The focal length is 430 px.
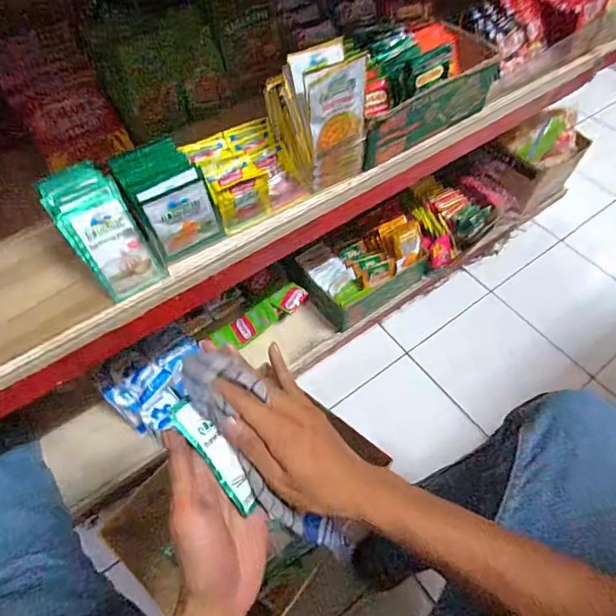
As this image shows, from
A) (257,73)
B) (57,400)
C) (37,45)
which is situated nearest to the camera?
(37,45)

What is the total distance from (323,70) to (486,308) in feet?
2.649

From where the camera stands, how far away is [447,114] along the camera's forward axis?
646 mm

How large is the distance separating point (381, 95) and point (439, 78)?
82 millimetres

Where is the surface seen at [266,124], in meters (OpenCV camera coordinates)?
(-0.057, -0.249, 0.581)

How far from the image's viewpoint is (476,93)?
65.1cm

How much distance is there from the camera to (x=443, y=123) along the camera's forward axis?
657 mm

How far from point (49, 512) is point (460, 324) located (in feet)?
3.166

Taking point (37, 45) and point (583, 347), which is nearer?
point (37, 45)

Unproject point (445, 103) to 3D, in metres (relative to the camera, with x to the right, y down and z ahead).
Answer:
(0.199, -0.295, 0.618)

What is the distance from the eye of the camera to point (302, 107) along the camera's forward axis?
51.2cm

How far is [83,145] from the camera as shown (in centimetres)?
60.8

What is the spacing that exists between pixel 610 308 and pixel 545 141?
0.487m

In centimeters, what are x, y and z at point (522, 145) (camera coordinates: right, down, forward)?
(52.2, -39.5, 104.3)

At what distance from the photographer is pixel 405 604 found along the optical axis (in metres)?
0.667

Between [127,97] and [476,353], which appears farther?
[476,353]

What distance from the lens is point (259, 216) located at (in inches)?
21.97

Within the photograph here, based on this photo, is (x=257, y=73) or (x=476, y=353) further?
(x=476, y=353)

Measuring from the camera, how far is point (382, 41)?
620 millimetres

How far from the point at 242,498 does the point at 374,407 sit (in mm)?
734

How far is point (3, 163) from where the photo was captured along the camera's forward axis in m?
0.561

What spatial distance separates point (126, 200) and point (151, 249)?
0.060 m

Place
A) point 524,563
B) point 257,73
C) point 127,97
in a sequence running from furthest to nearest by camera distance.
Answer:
point 257,73 > point 127,97 > point 524,563
